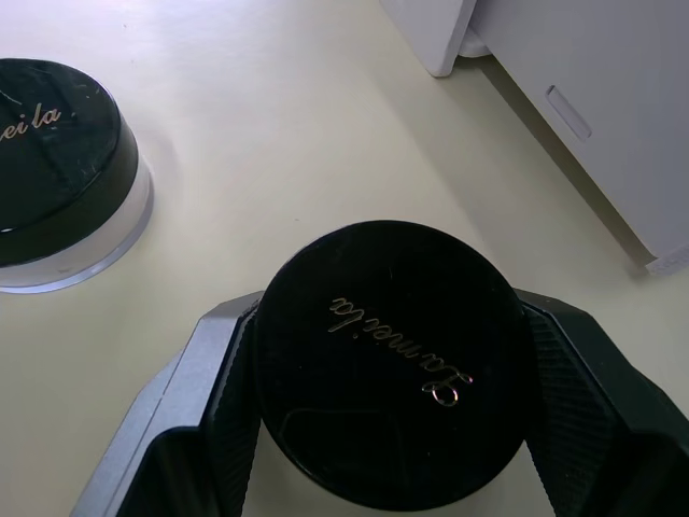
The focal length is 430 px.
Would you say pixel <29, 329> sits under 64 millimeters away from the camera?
no
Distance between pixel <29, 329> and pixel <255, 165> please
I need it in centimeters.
roughly 6.9 centimeters
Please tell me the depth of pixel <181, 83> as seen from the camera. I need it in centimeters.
roughly 13.6 centimeters
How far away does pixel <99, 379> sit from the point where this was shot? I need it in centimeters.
roughly 9.1 centimeters
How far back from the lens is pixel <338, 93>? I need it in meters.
roughly 0.139 meters
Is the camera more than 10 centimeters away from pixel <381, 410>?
no
